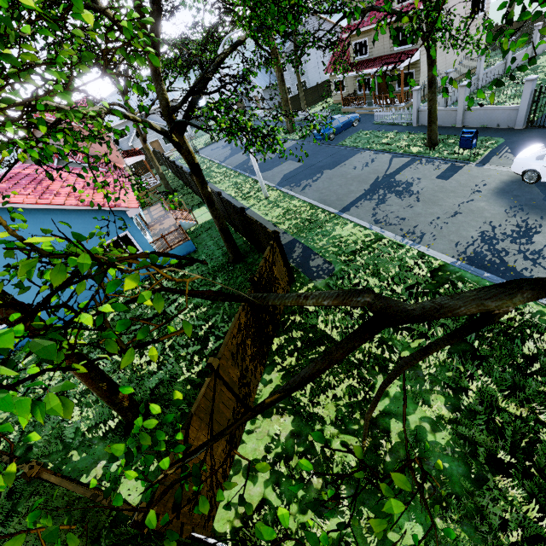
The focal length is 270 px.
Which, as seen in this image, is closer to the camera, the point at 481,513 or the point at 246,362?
the point at 481,513

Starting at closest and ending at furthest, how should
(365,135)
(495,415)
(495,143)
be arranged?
(495,415)
(495,143)
(365,135)

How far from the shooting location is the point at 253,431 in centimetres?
751

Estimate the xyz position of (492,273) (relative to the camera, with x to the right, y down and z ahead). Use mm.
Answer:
(7305, 14, 9078)

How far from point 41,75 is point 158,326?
157 inches

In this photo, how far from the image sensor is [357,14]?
4.66 m

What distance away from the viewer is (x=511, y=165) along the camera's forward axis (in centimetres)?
1213

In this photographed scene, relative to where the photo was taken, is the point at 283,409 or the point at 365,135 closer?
the point at 283,409

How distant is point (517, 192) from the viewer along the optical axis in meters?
11.6

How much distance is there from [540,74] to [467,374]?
2581 cm

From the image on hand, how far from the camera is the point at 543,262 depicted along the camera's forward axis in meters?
8.77

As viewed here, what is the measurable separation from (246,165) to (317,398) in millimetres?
24098

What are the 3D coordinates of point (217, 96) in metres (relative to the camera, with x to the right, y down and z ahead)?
(-9.45, -30.25, 46.88)

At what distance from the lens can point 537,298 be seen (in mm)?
2068

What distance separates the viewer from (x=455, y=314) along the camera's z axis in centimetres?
212

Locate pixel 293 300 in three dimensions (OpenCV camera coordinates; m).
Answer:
(0.17, 0.24, 2.32)

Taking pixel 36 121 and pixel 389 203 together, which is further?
pixel 389 203

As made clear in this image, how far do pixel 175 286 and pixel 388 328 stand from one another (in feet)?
35.6

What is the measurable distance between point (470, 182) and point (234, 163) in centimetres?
2203

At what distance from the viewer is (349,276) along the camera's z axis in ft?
36.0

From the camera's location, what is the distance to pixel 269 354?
9445 mm

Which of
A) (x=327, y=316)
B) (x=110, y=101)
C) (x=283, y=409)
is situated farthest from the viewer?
(x=110, y=101)

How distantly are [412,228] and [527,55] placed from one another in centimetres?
975
